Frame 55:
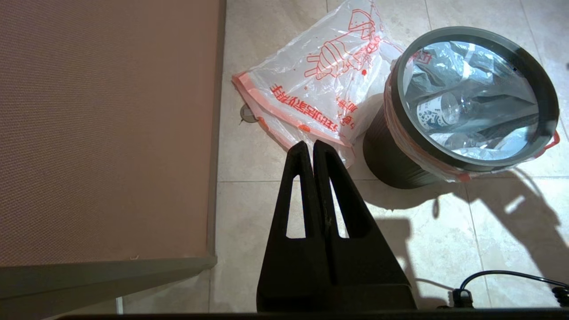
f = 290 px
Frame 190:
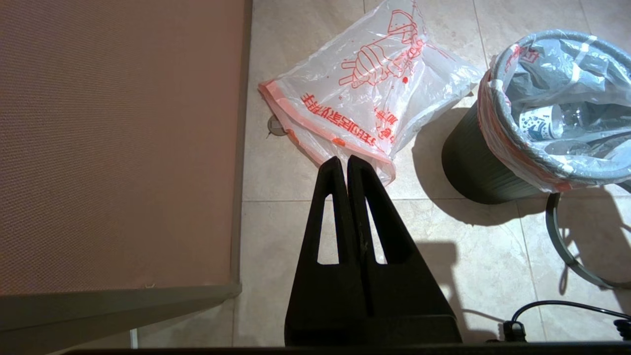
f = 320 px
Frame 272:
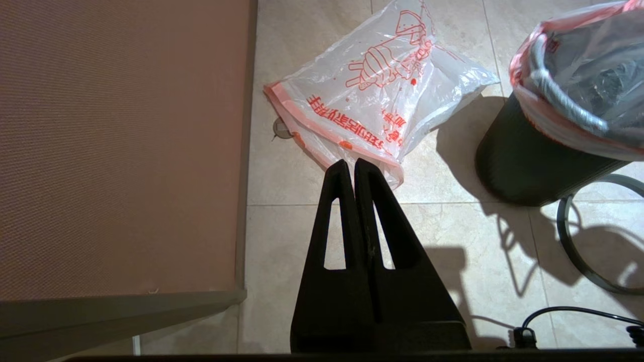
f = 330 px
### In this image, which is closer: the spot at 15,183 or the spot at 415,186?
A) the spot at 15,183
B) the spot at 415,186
A

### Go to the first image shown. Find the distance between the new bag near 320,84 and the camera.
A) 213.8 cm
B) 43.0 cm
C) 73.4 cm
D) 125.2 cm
C

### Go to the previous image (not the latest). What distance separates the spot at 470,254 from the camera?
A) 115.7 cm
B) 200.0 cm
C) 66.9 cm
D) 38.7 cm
C

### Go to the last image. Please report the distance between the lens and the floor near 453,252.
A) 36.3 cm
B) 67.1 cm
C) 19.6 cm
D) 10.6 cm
B

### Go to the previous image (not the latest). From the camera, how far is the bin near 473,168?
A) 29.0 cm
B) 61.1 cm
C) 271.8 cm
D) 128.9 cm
B

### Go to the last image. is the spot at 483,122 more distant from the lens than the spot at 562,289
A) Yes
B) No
A

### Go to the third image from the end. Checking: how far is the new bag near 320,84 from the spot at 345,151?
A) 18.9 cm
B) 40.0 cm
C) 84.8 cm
A

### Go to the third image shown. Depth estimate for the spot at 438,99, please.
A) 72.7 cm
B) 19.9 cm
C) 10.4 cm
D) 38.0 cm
A

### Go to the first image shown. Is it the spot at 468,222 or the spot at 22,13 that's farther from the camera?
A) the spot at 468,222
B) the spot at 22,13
A

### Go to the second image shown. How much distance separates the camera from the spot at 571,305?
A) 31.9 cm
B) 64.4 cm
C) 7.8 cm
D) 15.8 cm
B

